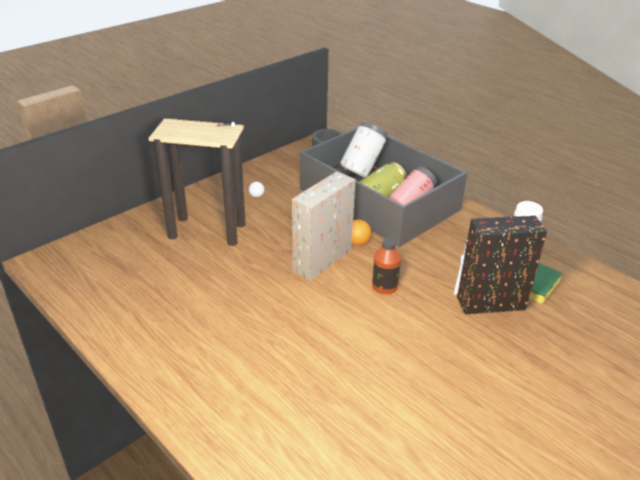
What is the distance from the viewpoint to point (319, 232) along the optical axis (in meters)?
1.50

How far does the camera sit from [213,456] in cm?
115.4

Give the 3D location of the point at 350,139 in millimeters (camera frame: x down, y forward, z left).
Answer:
(-297, 1937, -90)

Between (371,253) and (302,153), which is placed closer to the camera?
(371,253)

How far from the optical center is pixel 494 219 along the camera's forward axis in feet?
4.54

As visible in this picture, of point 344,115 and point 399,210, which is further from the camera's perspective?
point 344,115

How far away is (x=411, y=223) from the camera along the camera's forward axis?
5.434 ft

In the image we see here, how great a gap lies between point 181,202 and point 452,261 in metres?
0.71

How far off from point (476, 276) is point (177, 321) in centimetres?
65.5

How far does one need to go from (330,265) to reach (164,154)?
475 mm

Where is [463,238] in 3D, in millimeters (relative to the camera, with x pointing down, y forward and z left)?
(-4, 1703, -373)

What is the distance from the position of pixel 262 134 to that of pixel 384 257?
739 mm

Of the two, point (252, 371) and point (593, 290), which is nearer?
point (252, 371)

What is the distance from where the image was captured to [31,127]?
2283 millimetres

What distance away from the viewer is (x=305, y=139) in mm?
2140

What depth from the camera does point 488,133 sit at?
13.739 ft

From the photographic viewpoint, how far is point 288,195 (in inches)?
73.20
